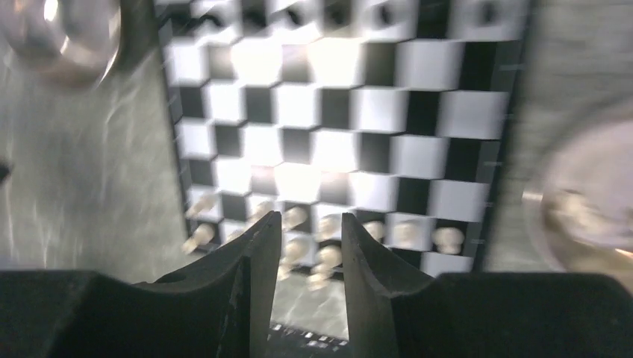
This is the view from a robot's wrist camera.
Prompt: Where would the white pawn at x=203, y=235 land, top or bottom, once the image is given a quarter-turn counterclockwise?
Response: Bottom

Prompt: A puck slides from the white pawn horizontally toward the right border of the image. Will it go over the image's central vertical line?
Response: Yes

